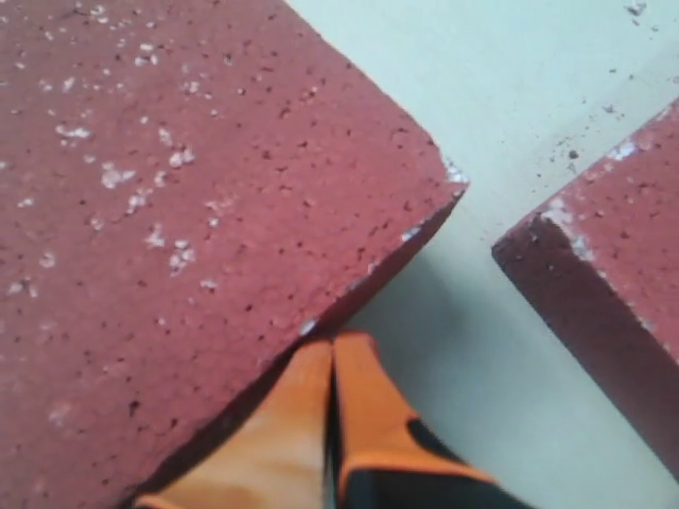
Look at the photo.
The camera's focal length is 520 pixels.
A string stretched from the spot at 162,87 to the spot at 80,493 would measure 3.4 inches.
The spot at 509,91 appears at a camera distance of 7.9 inches.
In terms of distance to the camera, between the spot at 522,162 and the spot at 162,87 the larger belongs to the spot at 522,162.
Of the spot at 80,493 and the spot at 498,398, the one farther from the camera is the spot at 498,398.
The range from the camera to the spot at 102,132 is 4.7 inches.
In camera coordinates, the spot at 161,275 has a depth of 4.4 inches.
The spot at 102,132 and the spot at 498,398 sit about 5.5 inches from each other.
